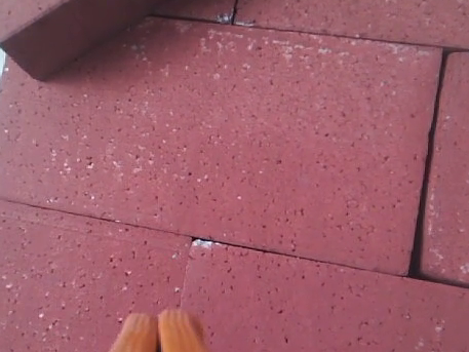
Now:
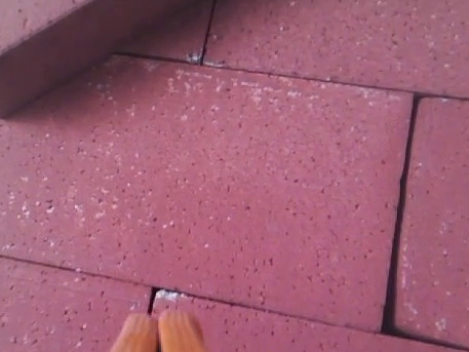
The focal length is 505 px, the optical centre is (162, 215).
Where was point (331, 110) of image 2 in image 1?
[361, 65]
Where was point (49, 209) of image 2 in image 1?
[89, 165]
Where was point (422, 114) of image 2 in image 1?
[451, 68]
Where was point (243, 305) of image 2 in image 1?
[275, 252]
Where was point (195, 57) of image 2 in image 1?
[226, 18]
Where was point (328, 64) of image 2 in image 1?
[358, 21]
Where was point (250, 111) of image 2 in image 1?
[282, 68]
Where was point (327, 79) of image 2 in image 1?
[357, 36]
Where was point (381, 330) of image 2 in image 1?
[408, 274]
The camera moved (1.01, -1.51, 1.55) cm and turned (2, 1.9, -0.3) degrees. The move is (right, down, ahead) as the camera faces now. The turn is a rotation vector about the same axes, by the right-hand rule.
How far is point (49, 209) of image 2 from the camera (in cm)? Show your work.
Same point in image 1: (89, 165)
Lens distortion: small
Without the rotation = (89, 165) rotated by (-2, -1.9, 0.3) degrees = (72, 182)
Shift in y = 182 - 209 = -27 px
Pixels from centre = 182 - 215 = -33 px
Depth = (focal length × move down - pixels from centre × move ahead) / shift = (505 × (-1.51) - (-33) × 1.55) / (-27) = (-762.55 - (-51.15)) / (-27) = -711.4 / (-27) = 26.3 cm
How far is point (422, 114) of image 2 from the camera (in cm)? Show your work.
Same point in image 1: (451, 68)
Lens distortion: small
Without the rotation = (451, 68) rotated by (-2, -1.9, 0.3) degrees = (427, 91)
Shift in y = 91 - 114 = -23 px
Pixels from centre = 91 - 215 = -124 px
Depth = (focal length × move down - pixels from centre × move ahead) / shift = (505 × (-1.51) - (-124) × 1.55) / (-23) = (-762.55 - (-192.2)) / (-23) = -570.35 / (-23) = 24.8 cm
